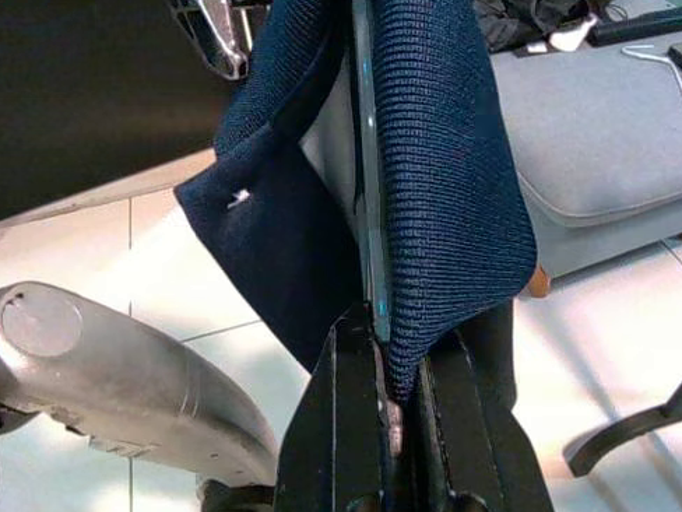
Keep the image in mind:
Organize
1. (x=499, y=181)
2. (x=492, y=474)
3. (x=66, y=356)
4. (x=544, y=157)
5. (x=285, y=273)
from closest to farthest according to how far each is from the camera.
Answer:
(x=492, y=474) → (x=499, y=181) → (x=285, y=273) → (x=66, y=356) → (x=544, y=157)

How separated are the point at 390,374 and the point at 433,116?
39mm

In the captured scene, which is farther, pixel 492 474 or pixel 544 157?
pixel 544 157

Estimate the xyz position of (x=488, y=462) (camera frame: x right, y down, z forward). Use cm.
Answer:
(1.8, 2.5, 6.8)

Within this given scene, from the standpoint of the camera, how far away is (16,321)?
1.082 feet

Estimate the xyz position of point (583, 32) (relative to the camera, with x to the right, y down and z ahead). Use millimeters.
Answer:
(437, -402, 1004)

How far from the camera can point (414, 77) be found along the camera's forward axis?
0.085 metres

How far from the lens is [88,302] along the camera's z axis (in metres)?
0.372

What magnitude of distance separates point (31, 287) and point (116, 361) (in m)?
0.071

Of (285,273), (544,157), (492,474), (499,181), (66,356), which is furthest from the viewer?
(544,157)

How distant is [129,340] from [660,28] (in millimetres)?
1044

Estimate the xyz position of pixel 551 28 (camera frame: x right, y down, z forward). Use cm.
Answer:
(37.4, -40.4, 99.1)

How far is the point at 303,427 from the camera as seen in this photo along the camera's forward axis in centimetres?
7.3

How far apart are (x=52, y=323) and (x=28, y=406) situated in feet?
0.172

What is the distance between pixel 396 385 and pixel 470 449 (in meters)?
0.014

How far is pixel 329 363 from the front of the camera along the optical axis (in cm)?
7.8

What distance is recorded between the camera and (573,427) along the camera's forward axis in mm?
918

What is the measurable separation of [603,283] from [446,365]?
112.1 cm

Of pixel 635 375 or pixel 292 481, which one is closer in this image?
pixel 292 481

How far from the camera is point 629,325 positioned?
101.9cm

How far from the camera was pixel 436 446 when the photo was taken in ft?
0.228

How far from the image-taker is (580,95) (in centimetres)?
91.2

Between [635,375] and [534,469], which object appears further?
[635,375]
